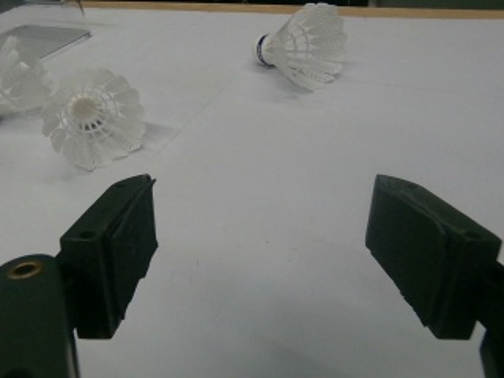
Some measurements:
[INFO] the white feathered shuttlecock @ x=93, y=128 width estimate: 60 millimetres
